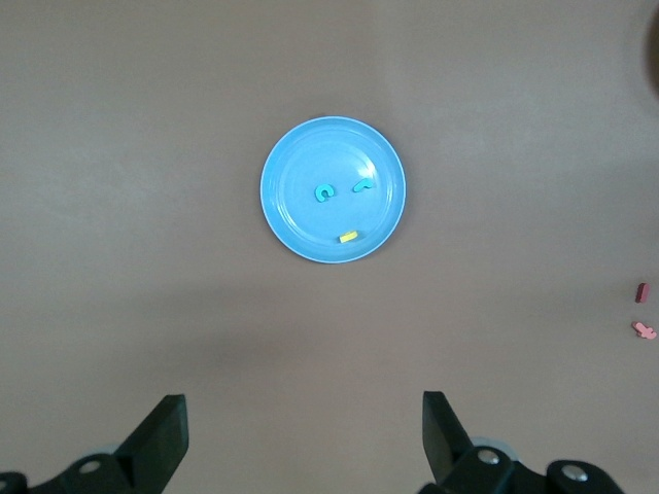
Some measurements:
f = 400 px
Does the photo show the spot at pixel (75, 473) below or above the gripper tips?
Below.
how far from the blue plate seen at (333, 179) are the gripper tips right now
425 mm.
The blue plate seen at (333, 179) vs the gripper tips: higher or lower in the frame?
Higher.
